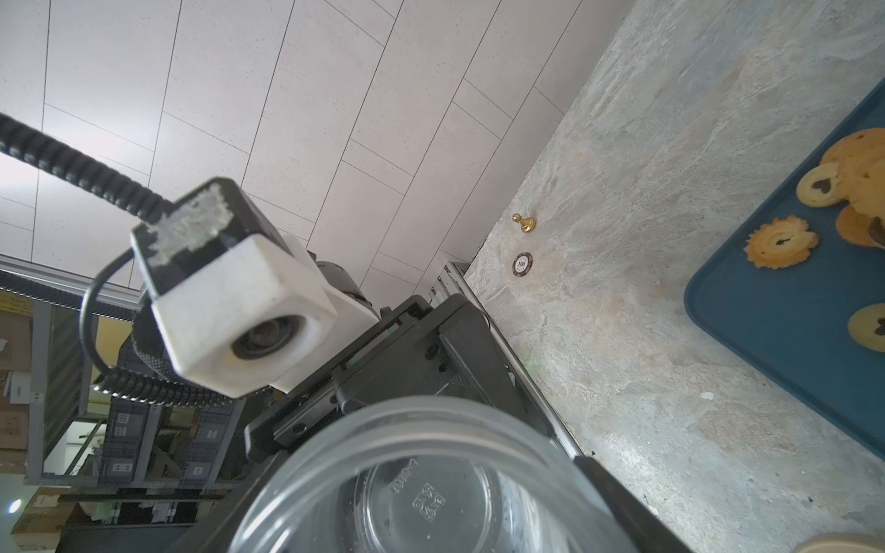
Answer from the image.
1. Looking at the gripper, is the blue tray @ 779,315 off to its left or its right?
For the blue tray @ 779,315, it's right.
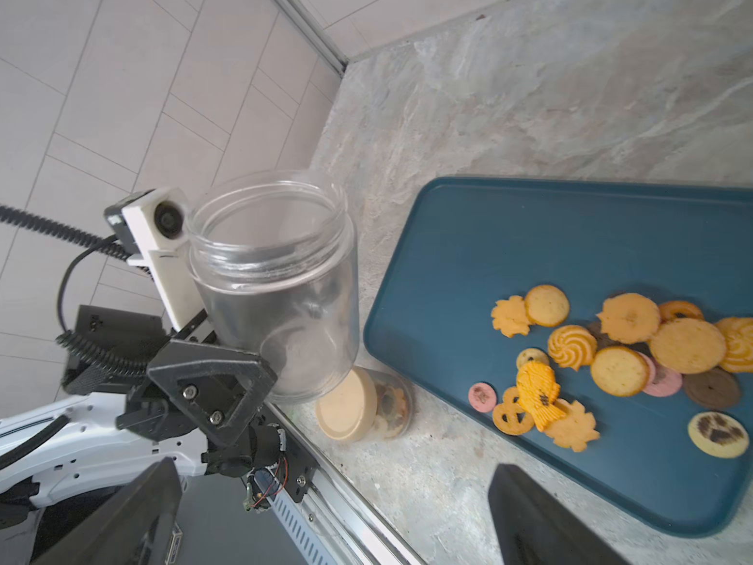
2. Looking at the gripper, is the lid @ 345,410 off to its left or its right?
For the lid @ 345,410, it's right.
